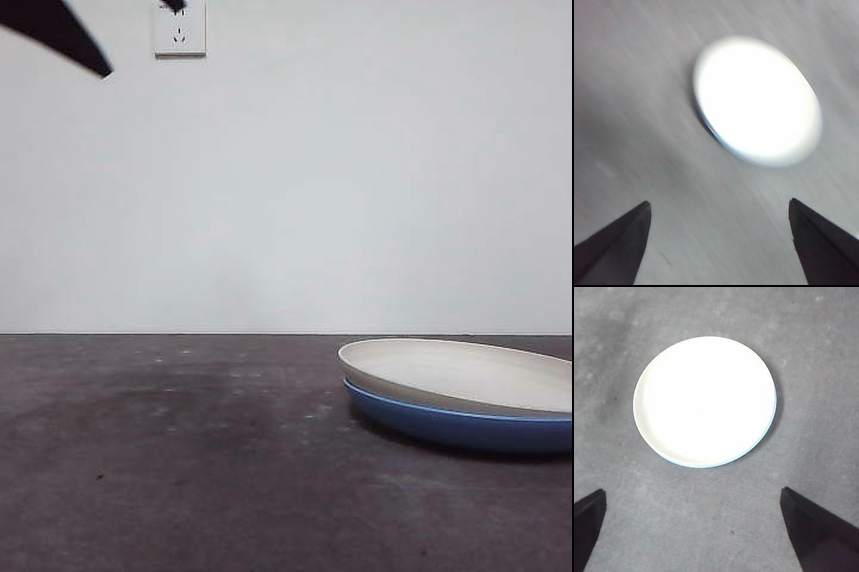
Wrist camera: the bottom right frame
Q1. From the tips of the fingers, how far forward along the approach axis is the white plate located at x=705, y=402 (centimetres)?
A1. 30.3

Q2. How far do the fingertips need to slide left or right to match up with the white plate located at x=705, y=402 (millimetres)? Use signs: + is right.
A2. +18

